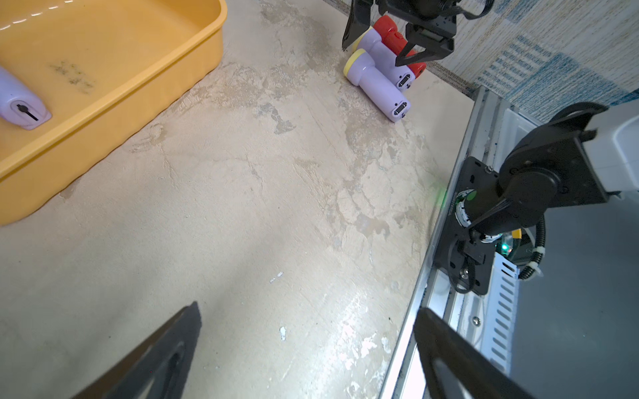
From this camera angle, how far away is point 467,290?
27.3 centimetres

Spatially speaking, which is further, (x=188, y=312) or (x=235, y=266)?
(x=235, y=266)

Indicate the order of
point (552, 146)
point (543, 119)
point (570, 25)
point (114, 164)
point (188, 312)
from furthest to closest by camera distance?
point (543, 119) → point (570, 25) → point (114, 164) → point (552, 146) → point (188, 312)

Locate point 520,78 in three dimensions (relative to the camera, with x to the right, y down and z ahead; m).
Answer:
(0.409, -0.209, 0.433)

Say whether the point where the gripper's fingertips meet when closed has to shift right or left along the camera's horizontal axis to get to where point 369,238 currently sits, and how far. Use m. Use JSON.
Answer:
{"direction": "right", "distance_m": 0.073}

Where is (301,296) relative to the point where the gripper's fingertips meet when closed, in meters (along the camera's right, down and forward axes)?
(-0.010, 0.052, 0.142)

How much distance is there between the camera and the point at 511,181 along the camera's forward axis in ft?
0.793

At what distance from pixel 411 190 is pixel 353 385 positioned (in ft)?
0.764

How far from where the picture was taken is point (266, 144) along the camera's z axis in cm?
30.0

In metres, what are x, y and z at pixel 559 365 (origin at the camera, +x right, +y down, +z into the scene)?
(0.298, 0.193, 0.268)

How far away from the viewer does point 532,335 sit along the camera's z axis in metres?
0.275

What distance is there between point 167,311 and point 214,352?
0.184 feet

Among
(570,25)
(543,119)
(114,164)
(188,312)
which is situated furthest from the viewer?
(543,119)

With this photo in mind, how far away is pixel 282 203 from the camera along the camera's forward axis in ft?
0.894

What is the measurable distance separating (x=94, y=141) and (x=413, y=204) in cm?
37.4

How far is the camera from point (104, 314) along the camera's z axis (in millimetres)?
197

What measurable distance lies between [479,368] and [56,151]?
30.5cm

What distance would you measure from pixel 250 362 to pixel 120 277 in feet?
0.469

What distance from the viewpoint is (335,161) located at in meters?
0.314

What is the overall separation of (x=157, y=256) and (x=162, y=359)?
18.7cm

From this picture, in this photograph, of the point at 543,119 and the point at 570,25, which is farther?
the point at 543,119

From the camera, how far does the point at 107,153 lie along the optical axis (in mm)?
244

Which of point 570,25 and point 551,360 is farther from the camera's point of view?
point 570,25

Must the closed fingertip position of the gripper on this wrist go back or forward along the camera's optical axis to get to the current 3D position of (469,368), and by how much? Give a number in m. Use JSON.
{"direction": "back", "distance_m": 0.028}

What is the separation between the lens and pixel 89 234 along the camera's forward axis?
0.715ft

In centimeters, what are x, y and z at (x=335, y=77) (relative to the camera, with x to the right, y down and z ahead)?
(4.3, -18.5, 38.1)

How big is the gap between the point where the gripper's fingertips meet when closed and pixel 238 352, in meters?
0.157
